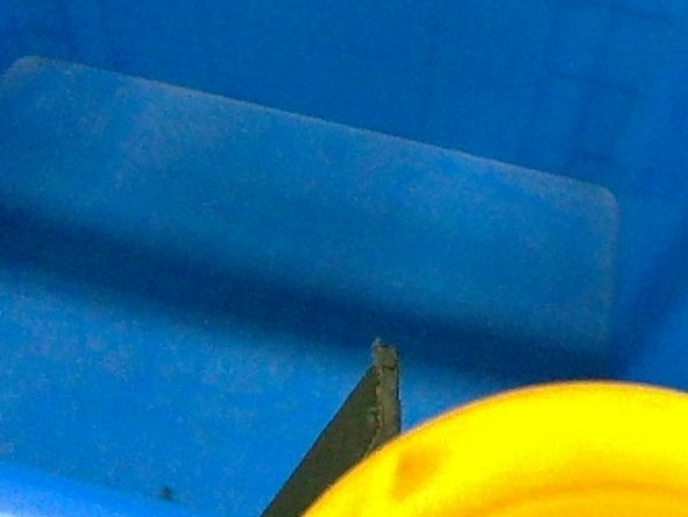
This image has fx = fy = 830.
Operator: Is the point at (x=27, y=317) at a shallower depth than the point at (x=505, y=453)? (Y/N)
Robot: N.
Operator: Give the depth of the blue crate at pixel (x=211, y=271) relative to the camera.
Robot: Roughly 46.9 cm.
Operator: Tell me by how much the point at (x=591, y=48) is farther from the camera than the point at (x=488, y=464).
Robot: Roughly 35.2 cm.
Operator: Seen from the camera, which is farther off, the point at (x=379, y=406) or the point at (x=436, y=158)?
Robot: The point at (x=436, y=158).
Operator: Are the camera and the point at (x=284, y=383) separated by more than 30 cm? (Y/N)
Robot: Y.
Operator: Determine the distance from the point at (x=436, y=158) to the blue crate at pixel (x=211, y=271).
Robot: Roughly 15.2 cm.
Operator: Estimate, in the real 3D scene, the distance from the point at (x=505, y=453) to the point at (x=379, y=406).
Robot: Roughly 1.9 cm.
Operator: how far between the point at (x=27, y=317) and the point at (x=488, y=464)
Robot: Roughly 41.9 cm.
